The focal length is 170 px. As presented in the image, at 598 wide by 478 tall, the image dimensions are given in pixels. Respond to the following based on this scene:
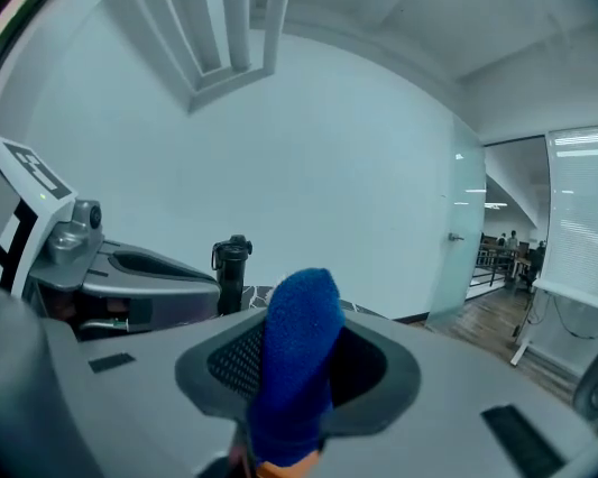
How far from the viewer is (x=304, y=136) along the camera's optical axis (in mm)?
1051

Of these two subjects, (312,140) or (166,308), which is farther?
(312,140)

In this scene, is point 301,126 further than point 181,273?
Yes

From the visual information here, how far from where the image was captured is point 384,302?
55.52 inches

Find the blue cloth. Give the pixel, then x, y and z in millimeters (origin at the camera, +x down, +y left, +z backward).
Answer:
[297, 315], at (39, 1, -82)

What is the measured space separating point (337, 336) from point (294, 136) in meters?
1.217

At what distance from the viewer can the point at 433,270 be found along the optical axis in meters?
1.480

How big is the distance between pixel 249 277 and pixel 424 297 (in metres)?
1.757

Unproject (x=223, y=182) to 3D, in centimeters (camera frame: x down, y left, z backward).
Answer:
(-36.3, 48.8, -101.0)

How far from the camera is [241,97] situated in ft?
3.037

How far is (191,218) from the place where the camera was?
3.302 feet

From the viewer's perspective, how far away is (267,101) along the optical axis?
0.964 meters

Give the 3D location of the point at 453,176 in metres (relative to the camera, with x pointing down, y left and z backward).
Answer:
(-0.652, -1.678, -1.375)

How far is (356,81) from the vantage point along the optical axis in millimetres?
1037

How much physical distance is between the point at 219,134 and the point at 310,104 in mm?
675

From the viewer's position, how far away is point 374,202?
122.9 cm

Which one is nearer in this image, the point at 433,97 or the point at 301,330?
the point at 301,330

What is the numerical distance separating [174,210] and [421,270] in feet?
7.026
